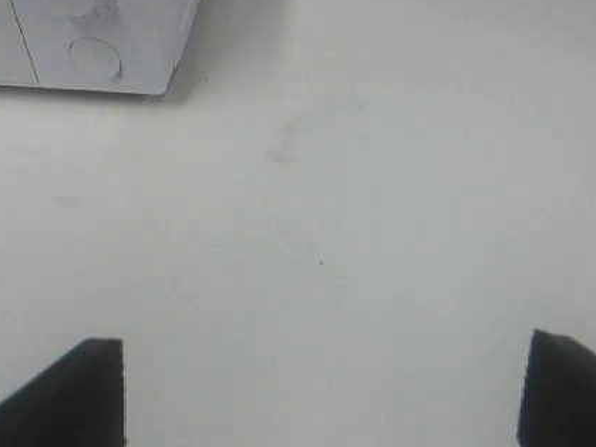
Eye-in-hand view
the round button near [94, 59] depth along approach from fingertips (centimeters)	40.7
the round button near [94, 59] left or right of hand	left
